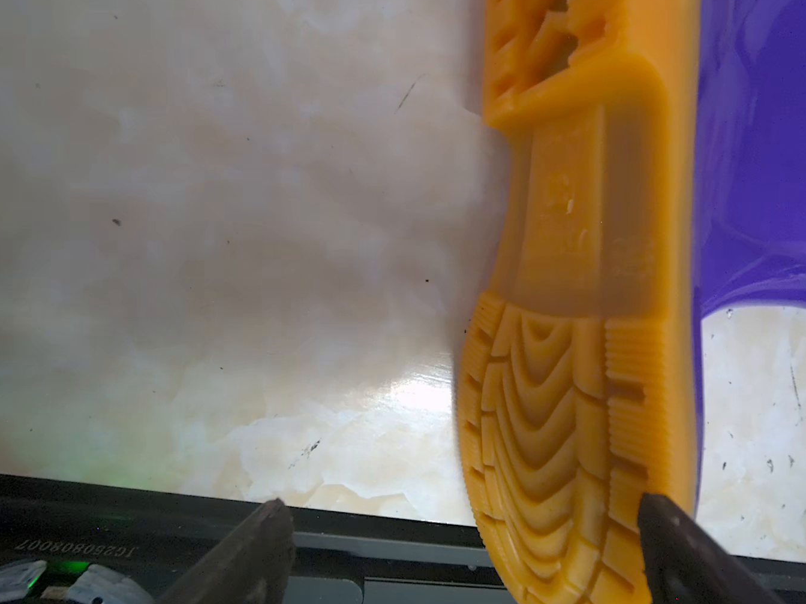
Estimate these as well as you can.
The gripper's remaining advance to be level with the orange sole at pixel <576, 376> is 3 centimetres.
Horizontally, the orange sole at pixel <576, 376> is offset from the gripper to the right.
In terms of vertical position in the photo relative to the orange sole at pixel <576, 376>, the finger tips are further down.
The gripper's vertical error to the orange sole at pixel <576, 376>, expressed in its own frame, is 2 centimetres up.
